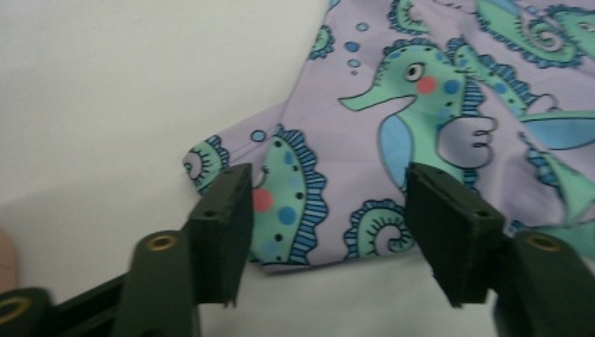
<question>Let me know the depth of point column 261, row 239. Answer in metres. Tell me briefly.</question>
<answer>The camera is separated from point column 261, row 239 by 0.092 m.</answer>
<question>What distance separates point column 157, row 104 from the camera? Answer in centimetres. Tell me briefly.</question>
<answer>The camera is separated from point column 157, row 104 by 14.2 cm.</answer>
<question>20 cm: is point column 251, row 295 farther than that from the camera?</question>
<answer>Nope</answer>
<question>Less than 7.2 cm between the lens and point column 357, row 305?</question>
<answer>Nope</answer>
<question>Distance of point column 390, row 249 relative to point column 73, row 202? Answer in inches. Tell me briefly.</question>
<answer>Point column 73, row 202 and point column 390, row 249 sit about 4.7 in from each other.</answer>
